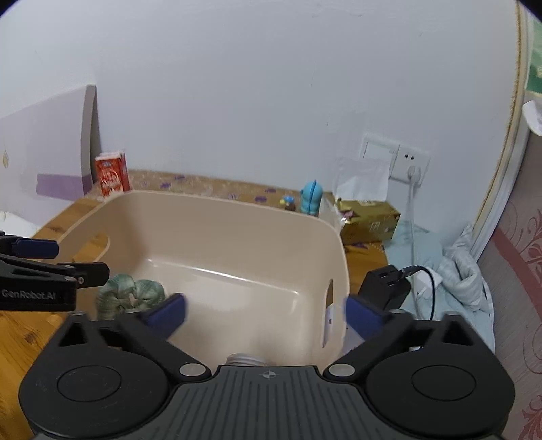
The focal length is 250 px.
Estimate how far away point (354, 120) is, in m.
0.510
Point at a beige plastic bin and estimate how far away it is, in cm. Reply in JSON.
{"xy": [254, 271], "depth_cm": 35.4}
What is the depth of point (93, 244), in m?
0.396
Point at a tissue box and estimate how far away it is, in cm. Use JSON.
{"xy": [369, 222], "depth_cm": 43.5}
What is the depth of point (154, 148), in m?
0.646
